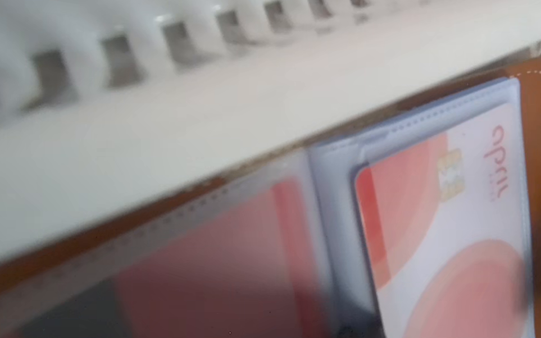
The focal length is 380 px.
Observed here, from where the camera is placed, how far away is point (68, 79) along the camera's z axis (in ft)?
0.234

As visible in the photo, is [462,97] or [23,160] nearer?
[23,160]

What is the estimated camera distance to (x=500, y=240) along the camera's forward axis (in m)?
0.100

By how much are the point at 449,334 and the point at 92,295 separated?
84 millimetres

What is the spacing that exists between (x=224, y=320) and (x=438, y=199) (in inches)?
2.13

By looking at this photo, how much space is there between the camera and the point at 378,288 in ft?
0.287

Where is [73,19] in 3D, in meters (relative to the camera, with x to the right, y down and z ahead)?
(-0.030, -0.023, 0.068)

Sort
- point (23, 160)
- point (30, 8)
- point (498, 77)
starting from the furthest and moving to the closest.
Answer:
point (498, 77) → point (30, 8) → point (23, 160)

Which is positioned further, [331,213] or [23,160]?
[331,213]

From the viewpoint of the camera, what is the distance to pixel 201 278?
76 mm

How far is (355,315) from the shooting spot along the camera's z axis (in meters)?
0.089

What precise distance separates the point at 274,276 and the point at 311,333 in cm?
1.7

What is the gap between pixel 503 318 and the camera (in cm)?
10.7

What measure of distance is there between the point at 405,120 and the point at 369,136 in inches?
0.40

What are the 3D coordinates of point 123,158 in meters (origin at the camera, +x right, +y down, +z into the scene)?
(-0.012, -0.001, 0.037)

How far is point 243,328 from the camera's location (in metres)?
0.080

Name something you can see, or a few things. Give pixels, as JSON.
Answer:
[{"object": "clear page", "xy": [188, 305]}]

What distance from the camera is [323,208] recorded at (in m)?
0.082
